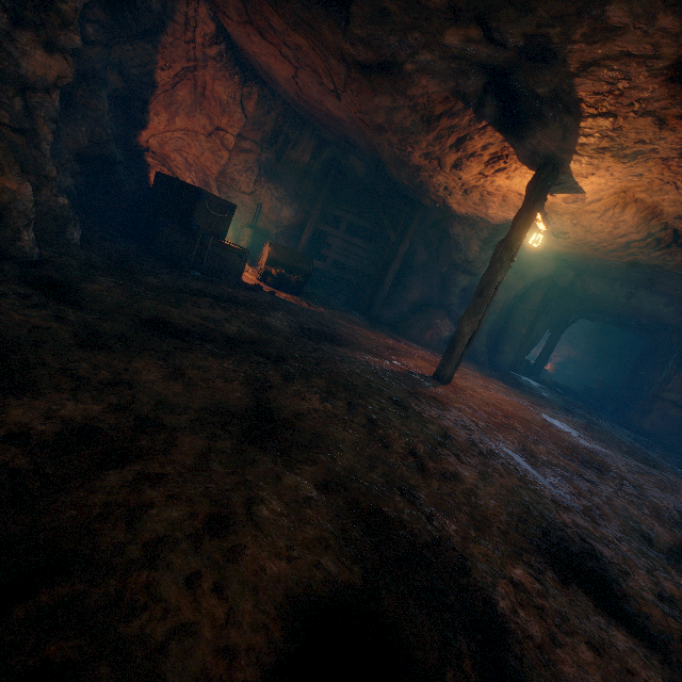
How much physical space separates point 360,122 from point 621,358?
74.5 ft

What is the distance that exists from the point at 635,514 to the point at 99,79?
39.1ft

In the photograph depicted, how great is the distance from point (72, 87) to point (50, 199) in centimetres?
327

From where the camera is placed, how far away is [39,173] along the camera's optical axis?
5004 mm

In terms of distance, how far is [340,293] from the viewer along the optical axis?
13977 mm

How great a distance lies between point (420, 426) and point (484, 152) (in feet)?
21.1

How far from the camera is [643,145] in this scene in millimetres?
5328

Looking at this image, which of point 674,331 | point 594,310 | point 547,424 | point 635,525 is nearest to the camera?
point 635,525

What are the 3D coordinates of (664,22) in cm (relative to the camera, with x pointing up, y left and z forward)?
(296, -301, 318)

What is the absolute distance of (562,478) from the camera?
4496mm

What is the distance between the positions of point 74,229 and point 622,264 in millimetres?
13429

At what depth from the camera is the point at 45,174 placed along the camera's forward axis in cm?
506

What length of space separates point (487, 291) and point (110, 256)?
23.3ft

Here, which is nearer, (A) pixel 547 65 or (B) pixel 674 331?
(A) pixel 547 65

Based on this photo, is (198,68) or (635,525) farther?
(198,68)

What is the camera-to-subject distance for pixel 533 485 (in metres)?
3.86

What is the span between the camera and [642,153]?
555 centimetres

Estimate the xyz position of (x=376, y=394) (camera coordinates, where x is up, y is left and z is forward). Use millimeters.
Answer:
(-672, -446, 4258)

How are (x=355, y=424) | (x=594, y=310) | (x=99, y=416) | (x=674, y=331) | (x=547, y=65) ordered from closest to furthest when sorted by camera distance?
(x=99, y=416)
(x=355, y=424)
(x=547, y=65)
(x=674, y=331)
(x=594, y=310)

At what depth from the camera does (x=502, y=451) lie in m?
4.46

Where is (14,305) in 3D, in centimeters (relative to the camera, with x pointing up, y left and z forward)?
(30, 279, 291)

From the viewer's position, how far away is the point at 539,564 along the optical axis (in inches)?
100

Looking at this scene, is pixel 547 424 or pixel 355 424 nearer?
pixel 355 424
